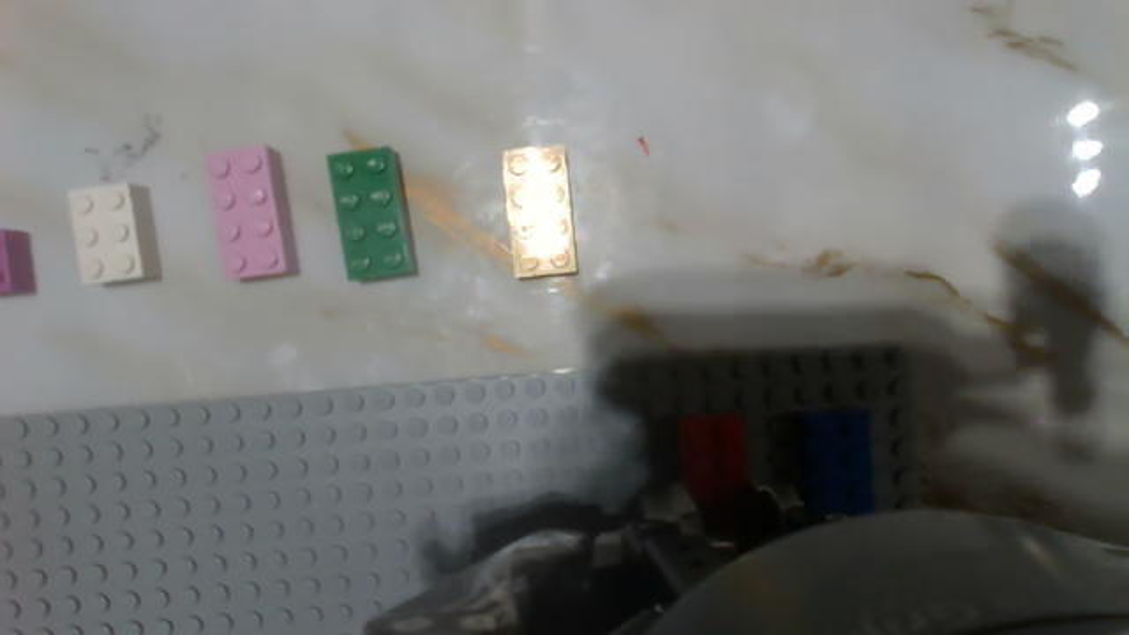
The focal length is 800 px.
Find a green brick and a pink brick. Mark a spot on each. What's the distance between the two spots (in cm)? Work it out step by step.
Green brick: at (371, 201), depth ≈ 20.2 cm
Pink brick: at (244, 170), depth ≈ 20.1 cm
Gap in the image plane ≈ 3.2 cm
Depth gap = 20.2 − 20.1 = 0.1 cm
Straight-line distance = √(gap in the image plane² + depth gap²) = √(3.2² + 0.1²) = 3.2 cm
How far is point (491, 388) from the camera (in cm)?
21.1
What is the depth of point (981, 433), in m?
0.215
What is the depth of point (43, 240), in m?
0.211
